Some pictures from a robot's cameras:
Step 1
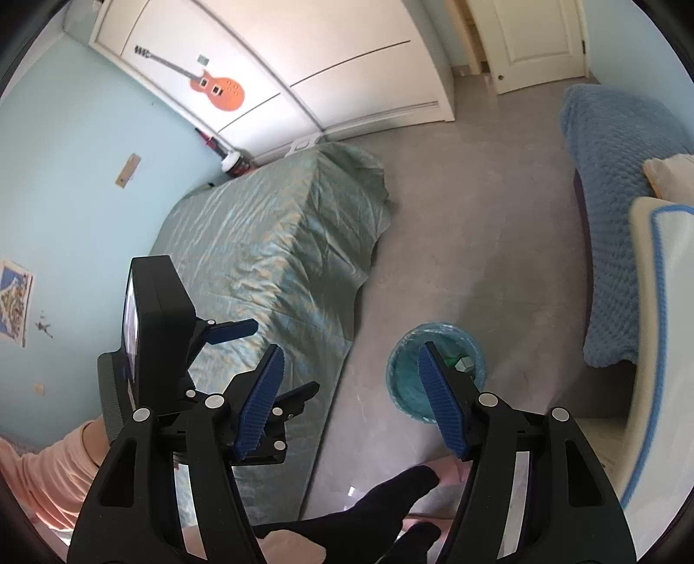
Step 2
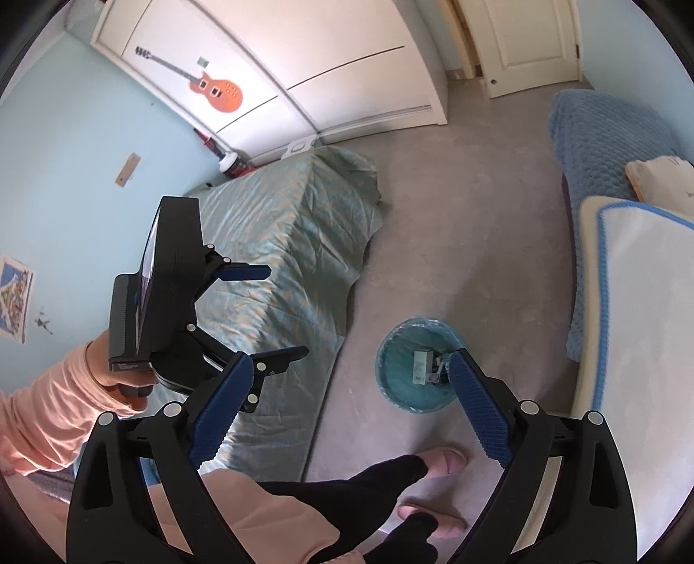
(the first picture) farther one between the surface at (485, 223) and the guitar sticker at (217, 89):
guitar sticker at (217, 89)
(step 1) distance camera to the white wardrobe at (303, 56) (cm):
93.6
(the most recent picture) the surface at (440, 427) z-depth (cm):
71.6
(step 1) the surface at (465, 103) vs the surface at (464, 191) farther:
surface at (465, 103)
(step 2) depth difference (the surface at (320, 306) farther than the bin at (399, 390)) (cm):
16.4
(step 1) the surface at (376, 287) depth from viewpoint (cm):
98.4
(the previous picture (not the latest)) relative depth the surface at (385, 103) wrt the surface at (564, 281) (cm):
50.6
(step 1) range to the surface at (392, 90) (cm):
106.7
